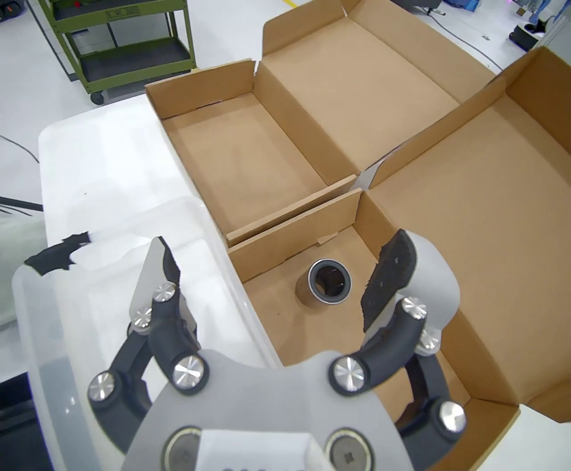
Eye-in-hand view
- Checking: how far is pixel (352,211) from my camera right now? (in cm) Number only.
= 30.6
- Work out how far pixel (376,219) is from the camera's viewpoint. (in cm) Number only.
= 28.8
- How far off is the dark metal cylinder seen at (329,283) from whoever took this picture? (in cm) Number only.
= 26.3
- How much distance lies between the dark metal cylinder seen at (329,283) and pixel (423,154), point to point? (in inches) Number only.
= 7.9
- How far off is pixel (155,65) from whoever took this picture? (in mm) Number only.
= 1195
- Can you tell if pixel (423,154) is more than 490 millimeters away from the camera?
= no
